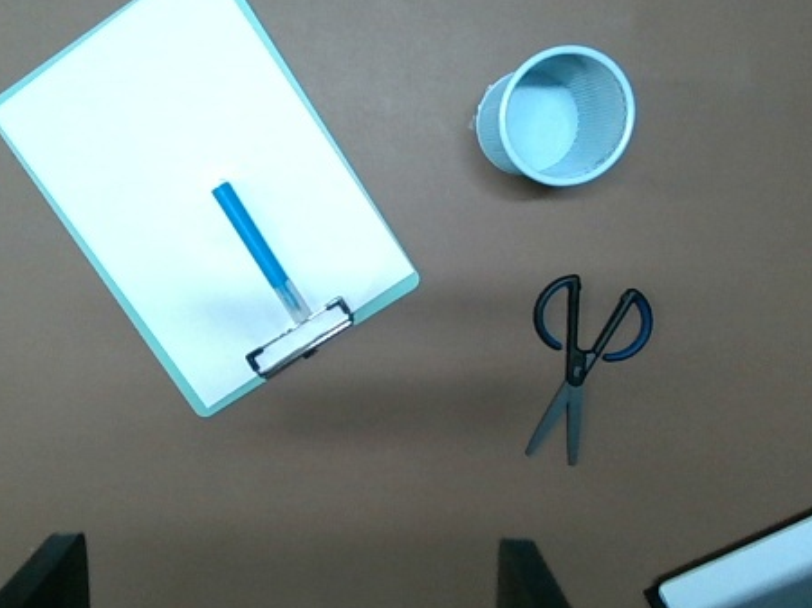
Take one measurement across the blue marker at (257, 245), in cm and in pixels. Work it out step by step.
True size ≈ 12.8 cm
Opposite edges: (220, 186), (305, 321)
Apparent size = √((305 - 220)² + (321 - 186)²) = 160 px
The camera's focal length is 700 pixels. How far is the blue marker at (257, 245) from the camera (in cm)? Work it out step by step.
Distance from the camera = focal length × true size / apparent size = 700 × 12.8 / 160 = 56.0 cm
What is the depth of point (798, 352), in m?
0.580
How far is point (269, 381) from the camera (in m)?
0.592
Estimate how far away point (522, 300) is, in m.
0.576
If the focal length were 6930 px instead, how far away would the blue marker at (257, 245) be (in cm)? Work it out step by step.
Distance from the camera = focal length × true size / apparent size = 6930 × 12.8 / 160 = 554.4 cm
